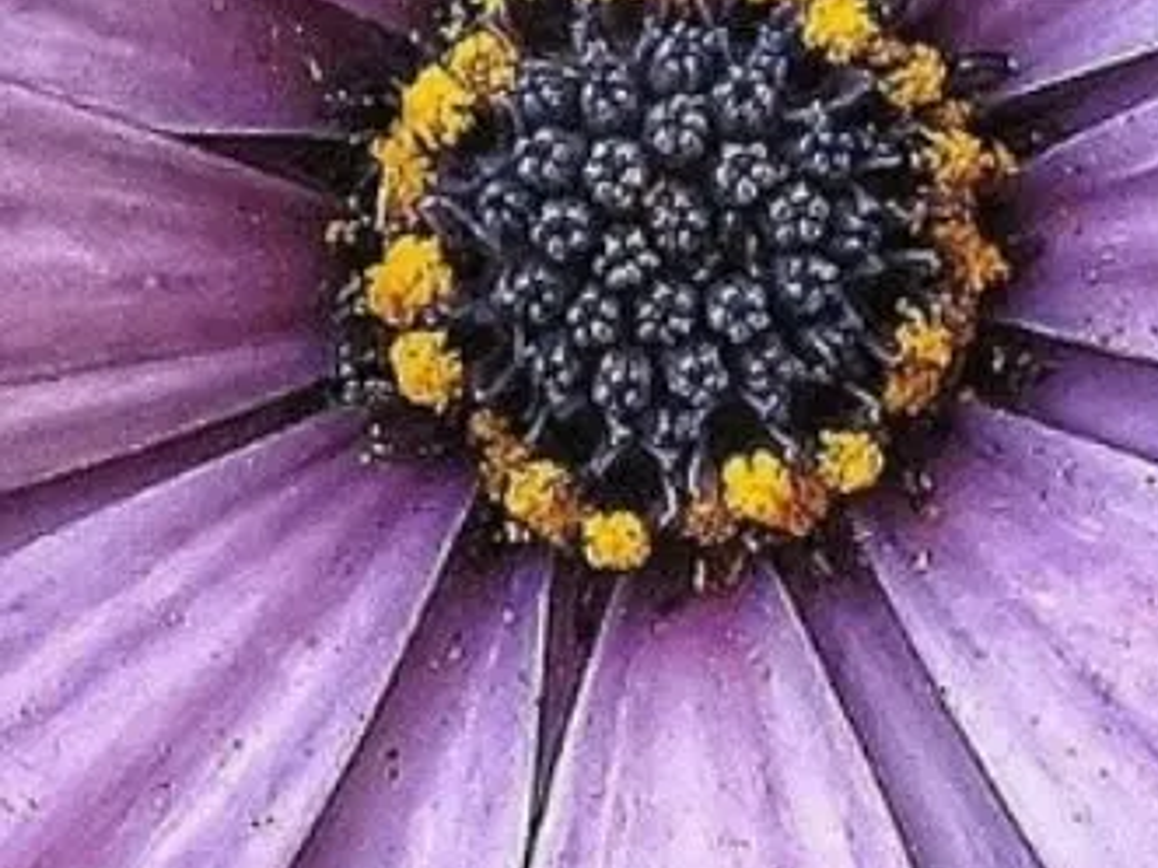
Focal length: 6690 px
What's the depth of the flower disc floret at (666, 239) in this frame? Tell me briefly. Depth: 13.1 centimetres.
